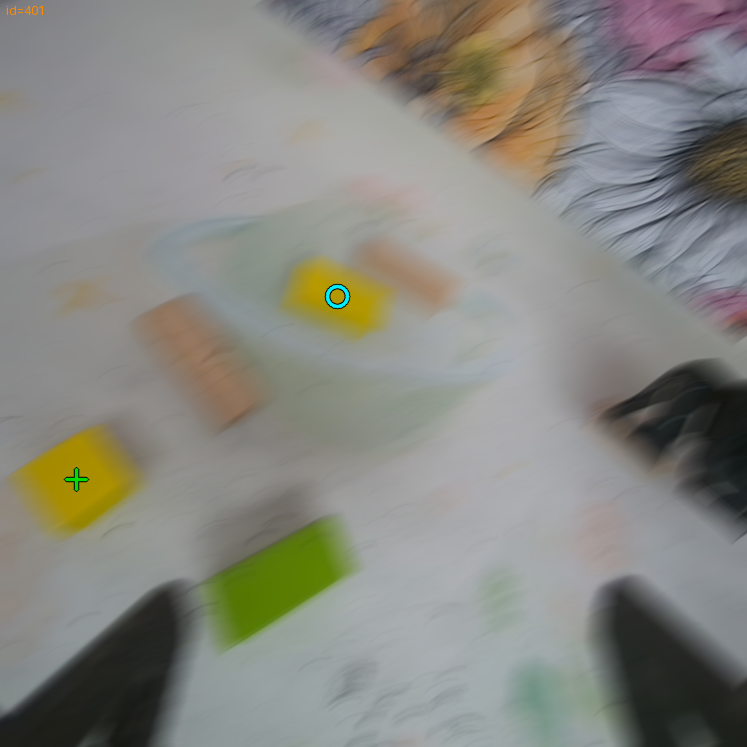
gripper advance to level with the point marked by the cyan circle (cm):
22
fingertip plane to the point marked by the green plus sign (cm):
8
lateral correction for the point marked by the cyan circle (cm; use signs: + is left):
4
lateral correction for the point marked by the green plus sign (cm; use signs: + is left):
14
